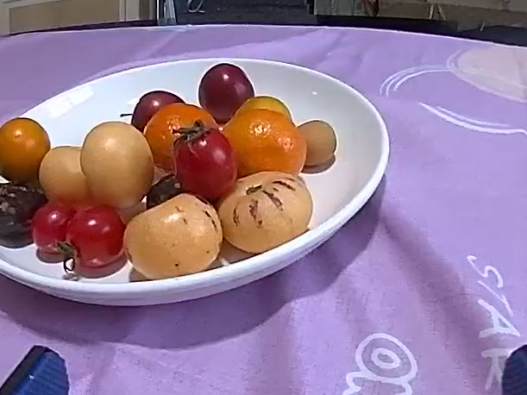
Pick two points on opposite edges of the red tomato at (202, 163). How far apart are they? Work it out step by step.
Actual size ≈ 2.9 cm
Edges: (174, 163), (236, 163)
Size in the image = 236 − 174 = 62 px
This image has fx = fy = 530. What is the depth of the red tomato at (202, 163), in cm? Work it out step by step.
Distance from the camera = focal length × actual size ÷ size in the image = 530 × 2.9 ÷ 62 = 24.8 cm
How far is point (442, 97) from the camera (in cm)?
42.2
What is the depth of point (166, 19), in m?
1.334
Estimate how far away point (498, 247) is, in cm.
26.6
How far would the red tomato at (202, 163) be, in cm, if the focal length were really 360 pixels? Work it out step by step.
Distance from the camera = focal length × actual size ÷ size in the image = 360 × 2.9 ÷ 62 = 16.8 cm
